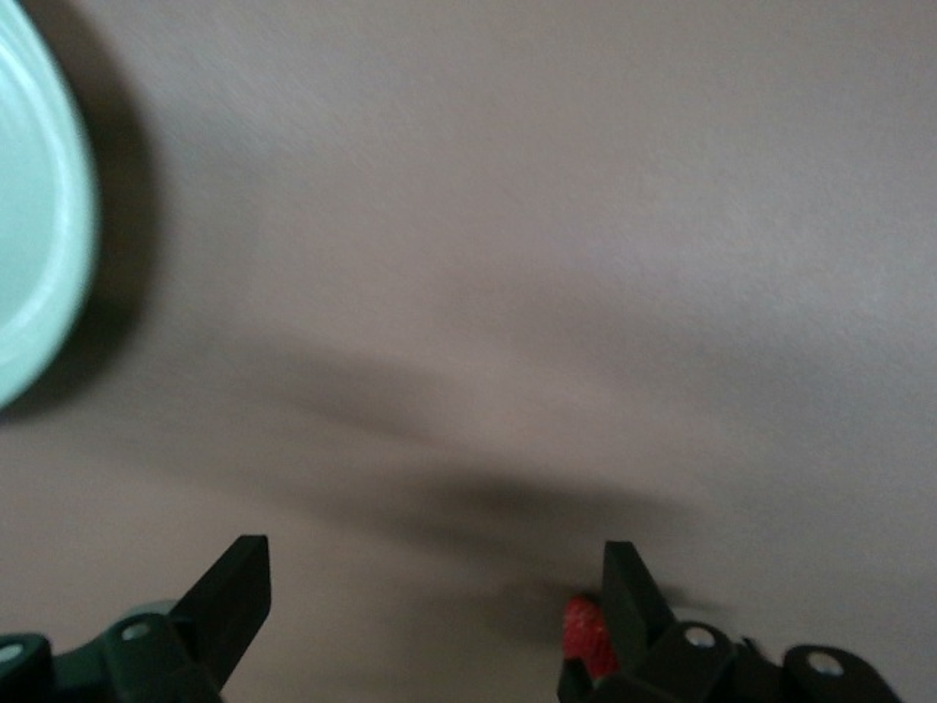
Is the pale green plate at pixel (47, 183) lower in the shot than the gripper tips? no
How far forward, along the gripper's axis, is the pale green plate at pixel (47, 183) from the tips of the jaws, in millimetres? 58
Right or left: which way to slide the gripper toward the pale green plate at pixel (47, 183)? left
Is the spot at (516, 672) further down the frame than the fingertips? yes
